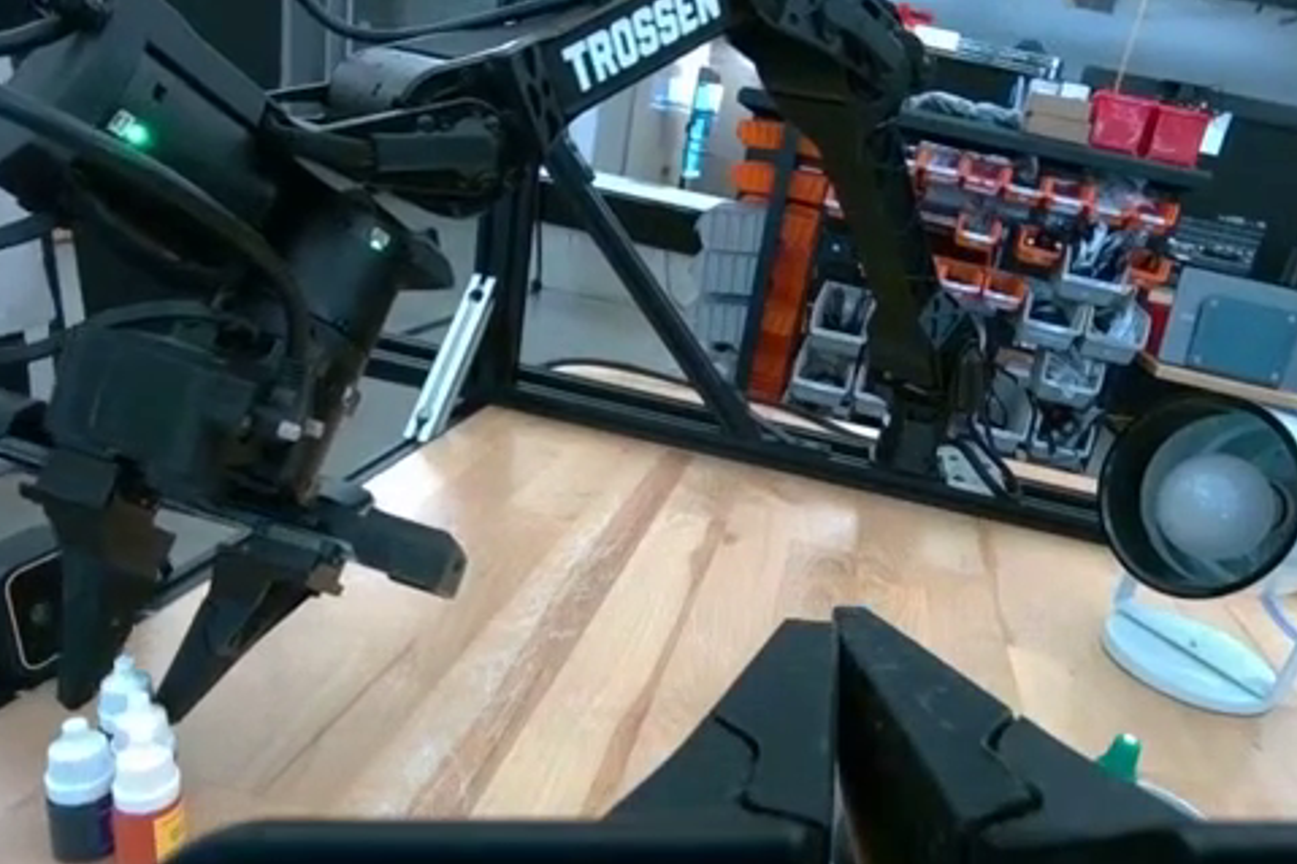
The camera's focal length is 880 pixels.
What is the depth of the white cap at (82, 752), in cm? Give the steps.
Real size ≈ 2.6 cm
Endpoints: (75, 806), (87, 720)
Size in pixels = √((87 − 75)² + (806 − 720)²) = 87 px
Distance from the camera = focal length × real size / size in pixels = 880 × 2.6 / 87 = 26.3 cm
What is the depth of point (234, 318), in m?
0.288
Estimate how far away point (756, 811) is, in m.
0.059
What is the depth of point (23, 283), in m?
2.120
